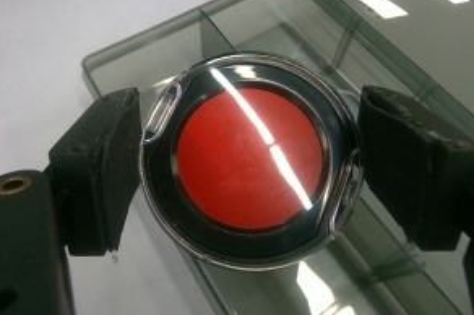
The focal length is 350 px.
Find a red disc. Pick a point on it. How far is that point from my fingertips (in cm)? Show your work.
Where the fingertips would meet: pixel (251, 140), depth: about 11.2 cm
Red disc: pixel (249, 155), depth: about 8.6 cm
Ahead = object depth - fingertip depth = 8.6 - 11.2 = -2.6 cm
Right of the fingertips: about -0.3 cm
Down from the fingertips: about 0.2 cm
Distance = sqrt(ahead^2 + right^2 + down^2) = sqrt((-2.6)^2 + (-0.3)^2 + 0.2^2) = 2.6 cm
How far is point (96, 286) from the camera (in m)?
0.153
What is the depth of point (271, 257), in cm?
8.1
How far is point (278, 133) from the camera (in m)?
0.087
